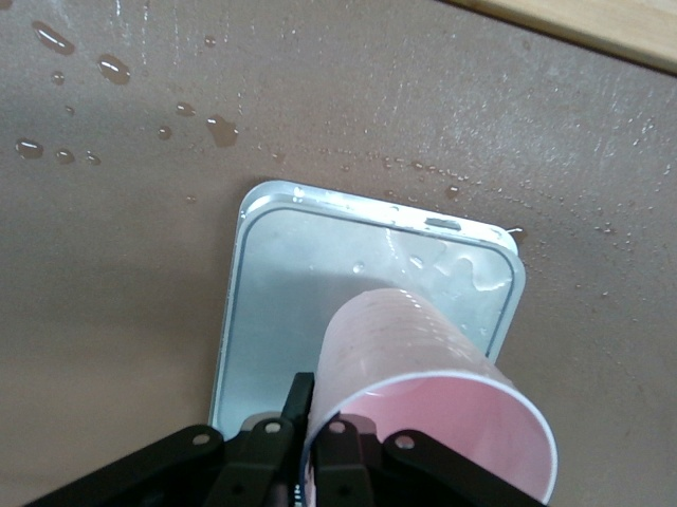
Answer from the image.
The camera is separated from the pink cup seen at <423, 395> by 0.19 m.
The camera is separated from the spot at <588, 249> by 0.24 m.
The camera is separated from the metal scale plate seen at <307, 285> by 0.19 m.
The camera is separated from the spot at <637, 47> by 0.20 m.
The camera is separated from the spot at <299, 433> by 0.13 m.
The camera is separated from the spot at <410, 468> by 0.10 m.
